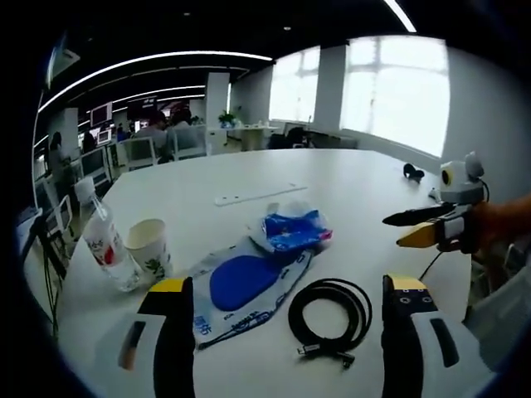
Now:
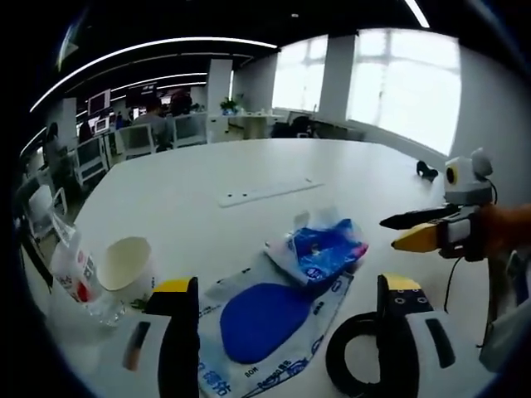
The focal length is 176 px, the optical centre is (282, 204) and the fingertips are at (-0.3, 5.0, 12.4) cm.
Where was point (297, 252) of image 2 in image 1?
[267, 230]
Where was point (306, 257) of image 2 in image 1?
[276, 236]
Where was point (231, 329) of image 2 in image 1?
[217, 285]
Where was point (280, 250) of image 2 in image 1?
[257, 230]
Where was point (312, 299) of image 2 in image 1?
[280, 268]
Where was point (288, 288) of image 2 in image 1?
[262, 259]
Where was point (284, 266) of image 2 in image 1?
[260, 242]
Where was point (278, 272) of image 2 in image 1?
[256, 248]
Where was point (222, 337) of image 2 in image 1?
[210, 291]
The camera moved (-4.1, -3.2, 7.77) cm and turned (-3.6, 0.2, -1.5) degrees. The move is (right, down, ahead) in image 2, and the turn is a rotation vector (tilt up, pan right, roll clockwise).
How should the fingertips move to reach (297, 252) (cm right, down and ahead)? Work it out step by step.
Same point in image 1: (267, 230)
Lens distortion: small
Without the rotation = (267, 230) rotated by (3.6, -0.2, 1.5) degrees = (266, 218)
Disparity in y = 218 - 252 = -34 px
Pixels from centre = 218 - 204 = 14 px
Depth = (focal length * move down - pixels from centre * move ahead) / disparity = (176 * (-3.2) - 14 * 7.77) / (-34) = (-563.2 - 108.78) / (-34) = -671.98 / (-34) = 19.8 cm
Right of the camera = (x - centre x) * depth / focal length = (297 - 282) * 19.8 / 176 = 1.7 cm
Down from the camera = (y - centre y) * depth / focal length = (252 - 204) * 19.8 / 176 = 5.4 cm
Offset = (right, down, depth) - fingertips = (1.7, 5.4, 19.8) - (-0.3, 5.0, 12.4) = (2.0, 0.4, 7.4) cm
Between the fingers? no
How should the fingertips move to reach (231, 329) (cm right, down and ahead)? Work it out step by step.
Same point in image 1: (217, 285)
Lens distortion: too large to triangulate
Estimated depth ≈ 14.0 cm
Right of the camera ≈ -5.2 cm
Down from the camera ≈ 12.7 cm
Offset = (right, down, depth) - fingertips = (-5.2, 12.7, 14.0) - (-0.3, 5.0, 12.4) = (-4.9, 7.7, 1.6) cm
Between the fingers? no
